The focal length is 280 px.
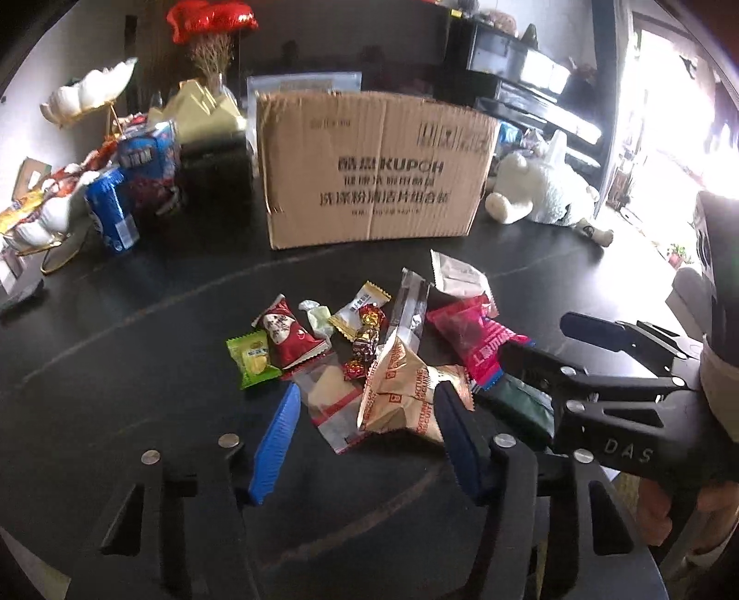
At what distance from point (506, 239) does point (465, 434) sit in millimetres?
341

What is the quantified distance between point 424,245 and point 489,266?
0.078 m

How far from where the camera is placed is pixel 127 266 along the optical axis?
0.813ft

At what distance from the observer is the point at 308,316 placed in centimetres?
21.4

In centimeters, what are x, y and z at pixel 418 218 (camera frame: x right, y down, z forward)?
(5.5, -10.0, 28.2)

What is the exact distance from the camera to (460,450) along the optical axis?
80 mm

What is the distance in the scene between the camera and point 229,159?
0.317 m

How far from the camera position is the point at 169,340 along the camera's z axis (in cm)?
19.6

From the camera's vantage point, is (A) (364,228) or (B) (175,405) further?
(A) (364,228)

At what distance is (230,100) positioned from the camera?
0.339 metres

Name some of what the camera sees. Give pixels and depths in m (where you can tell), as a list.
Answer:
- black table (115, 360)
- clear red-edged packet (330, 402)
- pink packet (480, 342): 0.192 m
- open cardboard box (374, 171): 0.229 m
- tan biscuit packet (406, 393): 0.149 m

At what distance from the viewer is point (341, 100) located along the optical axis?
6.72 inches

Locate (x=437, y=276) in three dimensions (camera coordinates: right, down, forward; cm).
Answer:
(5.8, -3.0, 22.7)

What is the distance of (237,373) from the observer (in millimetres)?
187

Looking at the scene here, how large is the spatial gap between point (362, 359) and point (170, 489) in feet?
0.491

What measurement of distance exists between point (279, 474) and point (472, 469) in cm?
12.5

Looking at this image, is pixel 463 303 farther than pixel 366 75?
No

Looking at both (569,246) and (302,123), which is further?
(569,246)
